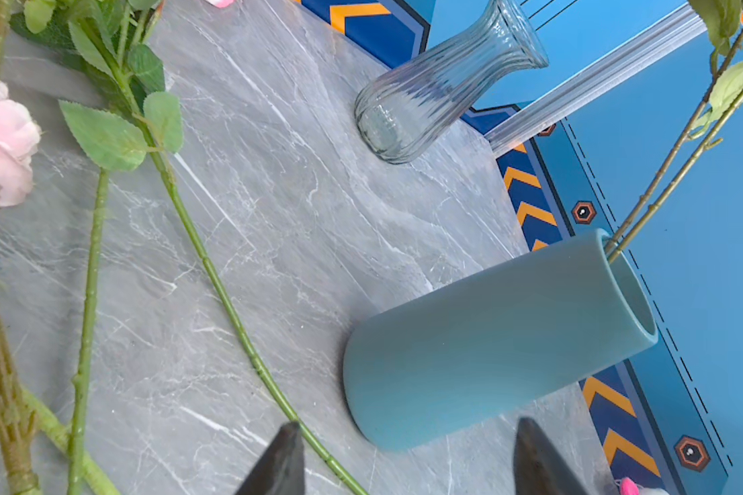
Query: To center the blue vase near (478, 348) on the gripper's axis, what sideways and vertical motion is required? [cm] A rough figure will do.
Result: right: 5cm, then down: 13cm
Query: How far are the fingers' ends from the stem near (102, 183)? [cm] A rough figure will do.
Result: 24cm
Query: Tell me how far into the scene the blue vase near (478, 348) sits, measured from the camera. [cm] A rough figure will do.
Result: 29cm
